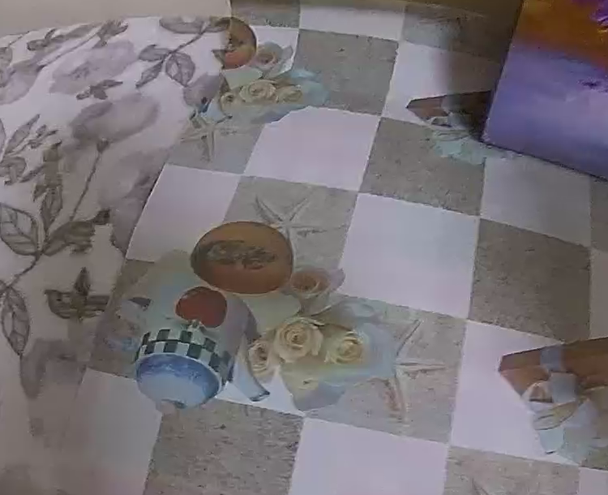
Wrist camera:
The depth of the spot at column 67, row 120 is 33 centimetres.
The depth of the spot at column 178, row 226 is 27 centimetres.
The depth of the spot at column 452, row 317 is 23 centimetres.
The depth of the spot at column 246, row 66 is 33 centimetres.
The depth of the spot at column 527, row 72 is 24 centimetres.
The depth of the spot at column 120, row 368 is 23 centimetres.
